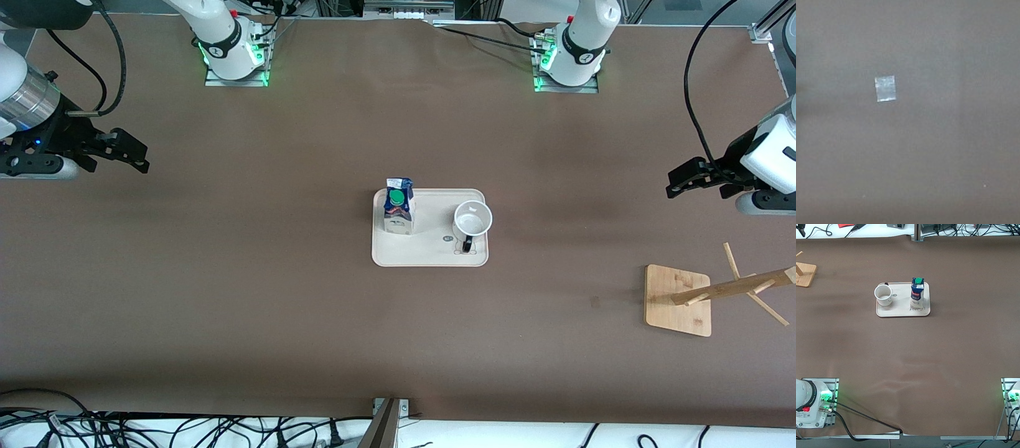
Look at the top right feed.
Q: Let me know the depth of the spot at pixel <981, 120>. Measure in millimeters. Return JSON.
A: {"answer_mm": 558}
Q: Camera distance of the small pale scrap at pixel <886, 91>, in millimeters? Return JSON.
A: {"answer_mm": 554}
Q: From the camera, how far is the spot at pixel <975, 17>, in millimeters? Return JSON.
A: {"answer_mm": 563}
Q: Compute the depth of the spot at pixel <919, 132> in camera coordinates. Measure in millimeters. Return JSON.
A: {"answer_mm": 554}
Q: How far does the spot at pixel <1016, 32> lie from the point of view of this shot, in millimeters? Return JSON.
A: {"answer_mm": 564}
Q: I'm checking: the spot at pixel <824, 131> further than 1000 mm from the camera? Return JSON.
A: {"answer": false}
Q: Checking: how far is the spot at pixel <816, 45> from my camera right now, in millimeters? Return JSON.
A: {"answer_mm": 553}
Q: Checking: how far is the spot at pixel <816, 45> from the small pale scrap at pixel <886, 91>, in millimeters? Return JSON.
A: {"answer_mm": 101}
